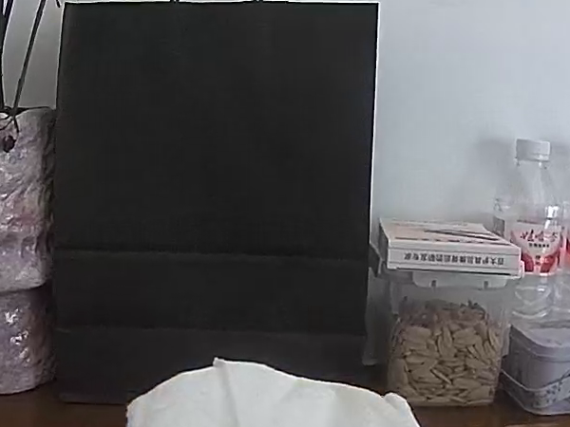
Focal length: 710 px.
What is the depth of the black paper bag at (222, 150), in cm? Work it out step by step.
Real size ≈ 24.7 cm
Edge pixels: (57, 144), (370, 156)
Size in the image = √((370 - 57)² + (156 - 144)²) = 313 px
Depth = focal length · real size / size in the image = 710 · 24.7 / 313 = 56.0 cm
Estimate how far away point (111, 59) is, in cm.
51.5
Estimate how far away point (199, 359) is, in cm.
57.1
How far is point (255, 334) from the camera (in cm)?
56.9
